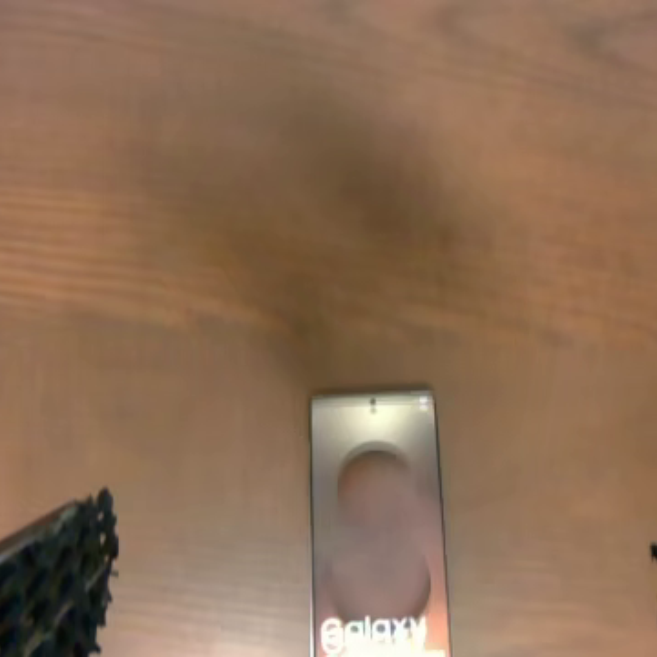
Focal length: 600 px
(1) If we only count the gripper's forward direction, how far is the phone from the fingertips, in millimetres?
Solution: About 197 mm, forward only.
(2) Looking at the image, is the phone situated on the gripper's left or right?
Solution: Confirmed: left.
